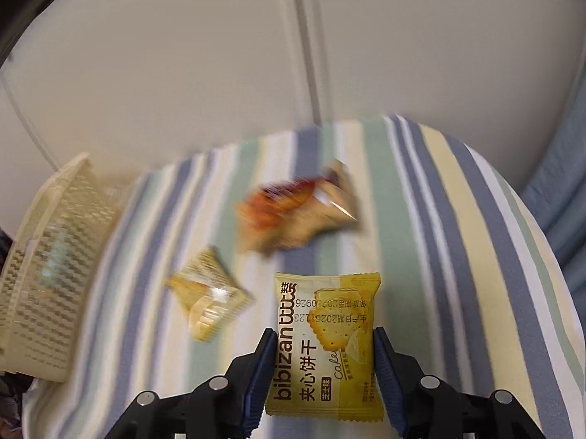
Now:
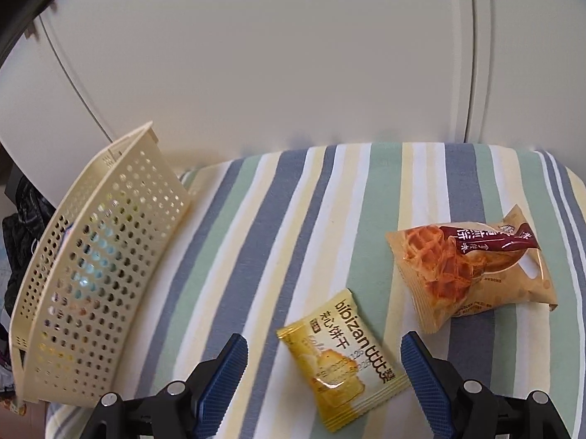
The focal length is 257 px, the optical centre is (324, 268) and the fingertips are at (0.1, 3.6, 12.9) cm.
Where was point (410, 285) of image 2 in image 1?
[244, 230]
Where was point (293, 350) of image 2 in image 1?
[175, 290]
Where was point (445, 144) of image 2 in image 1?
[295, 130]
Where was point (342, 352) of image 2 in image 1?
[200, 281]
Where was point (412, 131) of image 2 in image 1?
[269, 125]
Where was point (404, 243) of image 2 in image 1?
[243, 205]
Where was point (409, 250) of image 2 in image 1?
[243, 208]
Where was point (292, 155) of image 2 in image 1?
[187, 163]
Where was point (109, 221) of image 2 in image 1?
[61, 230]
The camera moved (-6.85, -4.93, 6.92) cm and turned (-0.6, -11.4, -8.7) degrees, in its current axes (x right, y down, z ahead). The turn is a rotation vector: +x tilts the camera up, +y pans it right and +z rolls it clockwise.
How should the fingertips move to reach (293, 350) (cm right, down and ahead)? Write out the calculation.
Same point in image 1: (175, 290)
Lens distortion: noticeable, but triangulation still works here
Without the rotation = (175, 290) rotated by (0.6, 11.4, 8.7) degrees = (236, 268)
Disparity in y = 268 − 350 = -82 px
Pixels from centre = 268 − 268 = 0 px
Depth = (focal length × move down − pixels from centre × move ahead) / disparity = (257 × (-4.93) − 0 × 6.92) / (-82) = (-1267.01 − 0) / (-82) = -1267.01 / (-82) = 15.5 cm
Right of the camera ≈ -1.9 cm
Down from the camera ≈ 5.1 cm
Offset = (right, down, depth) − fingertips = (-1.9, 5.1, 15.5) − (0.1, 3.6, 12.9) = (-2.0, 1.5, 2.6) cm
Would the fingertips close on that exact spot? no
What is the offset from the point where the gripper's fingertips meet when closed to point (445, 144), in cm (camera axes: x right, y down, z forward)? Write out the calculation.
Same point in image 1: (295, 130)
Lens distortion: too large to triangulate
Depth ≈ 20.6 cm
Right of the camera ≈ 11.7 cm
Down from the camera ≈ -12.0 cm
Offset = (right, down, depth) − fingertips = (11.7, -12.0, 20.6) − (0.1, 3.6, 12.9) = (11.6, -15.6, 7.7) cm
Would the fingertips close on that exact spot? no
